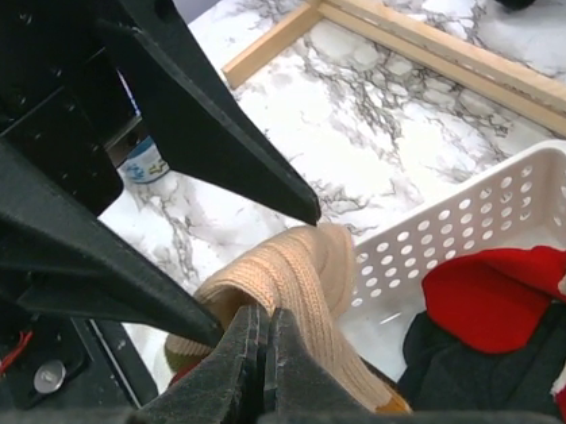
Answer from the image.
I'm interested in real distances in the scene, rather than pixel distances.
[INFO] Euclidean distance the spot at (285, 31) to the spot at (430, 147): 9.1 in
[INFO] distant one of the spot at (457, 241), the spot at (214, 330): the spot at (457, 241)
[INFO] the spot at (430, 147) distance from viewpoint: 18.2 in
